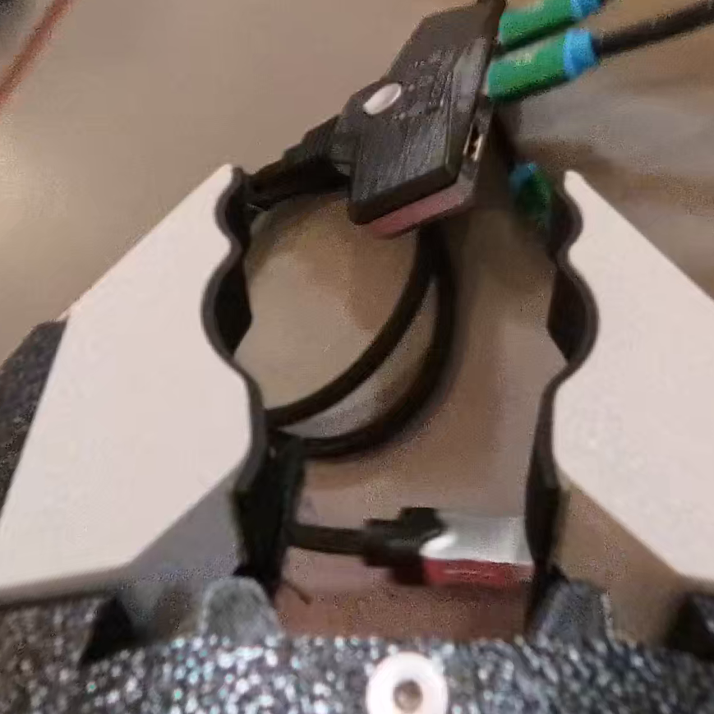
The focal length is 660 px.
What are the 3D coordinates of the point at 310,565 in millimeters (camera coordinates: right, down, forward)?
(-14, 67, 240)

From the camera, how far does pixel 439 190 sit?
17.9 cm

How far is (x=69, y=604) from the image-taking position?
0.07m

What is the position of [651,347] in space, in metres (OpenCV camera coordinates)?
(0.039, -0.002, 0.086)

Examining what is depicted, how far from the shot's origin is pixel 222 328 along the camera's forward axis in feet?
0.32

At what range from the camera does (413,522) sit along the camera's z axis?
20.6cm

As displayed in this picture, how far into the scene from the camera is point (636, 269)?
0.10 metres

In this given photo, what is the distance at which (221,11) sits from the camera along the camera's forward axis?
32.7cm

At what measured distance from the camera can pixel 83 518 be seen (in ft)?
0.24

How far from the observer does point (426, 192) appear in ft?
0.59

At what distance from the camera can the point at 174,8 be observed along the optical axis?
34.9 centimetres

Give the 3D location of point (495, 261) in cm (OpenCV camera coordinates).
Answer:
(4.8, -3.4, 22.2)
